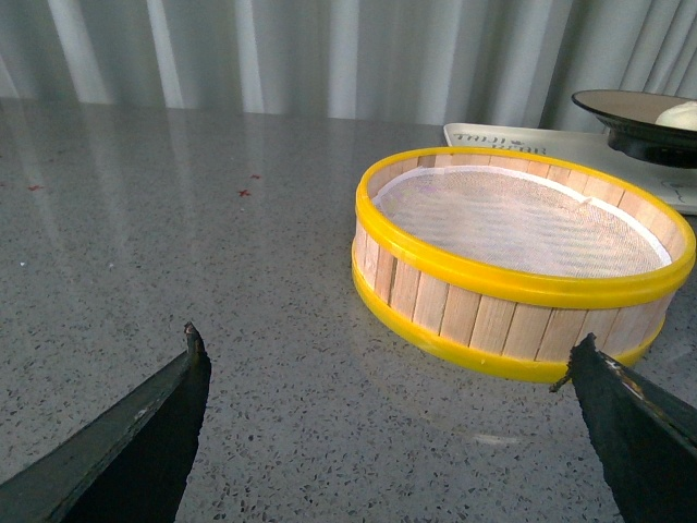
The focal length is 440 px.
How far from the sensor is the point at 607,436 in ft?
0.28

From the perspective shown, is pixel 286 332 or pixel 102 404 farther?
pixel 286 332

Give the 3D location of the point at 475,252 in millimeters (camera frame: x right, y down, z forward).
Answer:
(90, -11, 306)

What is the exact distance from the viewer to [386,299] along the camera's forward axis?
267 mm

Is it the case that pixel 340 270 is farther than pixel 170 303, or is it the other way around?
pixel 340 270

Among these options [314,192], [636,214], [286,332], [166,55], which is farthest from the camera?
[166,55]

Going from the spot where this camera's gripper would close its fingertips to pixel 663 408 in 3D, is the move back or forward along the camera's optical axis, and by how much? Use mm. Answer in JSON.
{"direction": "back", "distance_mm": 26}

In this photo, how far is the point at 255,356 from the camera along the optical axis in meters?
0.25

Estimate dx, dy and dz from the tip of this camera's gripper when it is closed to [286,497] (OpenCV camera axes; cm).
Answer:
(-3.4, 7.4, 7.7)

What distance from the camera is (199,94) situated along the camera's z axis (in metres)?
0.73

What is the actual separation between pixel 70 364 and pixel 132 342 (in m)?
0.03

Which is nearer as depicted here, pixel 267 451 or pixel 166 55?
pixel 267 451

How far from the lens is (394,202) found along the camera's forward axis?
1.163 feet

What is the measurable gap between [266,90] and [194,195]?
0.34 metres

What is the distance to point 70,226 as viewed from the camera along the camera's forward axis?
0.37 m

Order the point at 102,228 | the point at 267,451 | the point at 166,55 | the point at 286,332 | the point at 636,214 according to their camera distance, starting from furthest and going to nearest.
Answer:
the point at 166,55
the point at 102,228
the point at 636,214
the point at 286,332
the point at 267,451

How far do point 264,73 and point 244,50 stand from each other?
44 millimetres

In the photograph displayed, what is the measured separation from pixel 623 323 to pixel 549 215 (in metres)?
0.16

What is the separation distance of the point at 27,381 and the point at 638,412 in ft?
0.88

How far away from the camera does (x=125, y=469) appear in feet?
0.22

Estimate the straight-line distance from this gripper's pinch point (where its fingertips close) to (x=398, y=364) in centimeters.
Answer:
15.2

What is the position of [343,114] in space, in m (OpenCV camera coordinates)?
(-0.007, -0.257, 0.727)

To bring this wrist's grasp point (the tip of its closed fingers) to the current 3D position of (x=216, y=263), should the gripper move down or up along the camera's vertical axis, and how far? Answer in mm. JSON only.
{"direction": "up", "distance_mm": 25}

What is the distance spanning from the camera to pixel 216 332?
0.26m

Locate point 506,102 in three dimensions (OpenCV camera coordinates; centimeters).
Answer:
(25.8, -26.8, 70.1)

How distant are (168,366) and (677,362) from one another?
11.66 inches

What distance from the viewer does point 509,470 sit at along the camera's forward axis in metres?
0.19
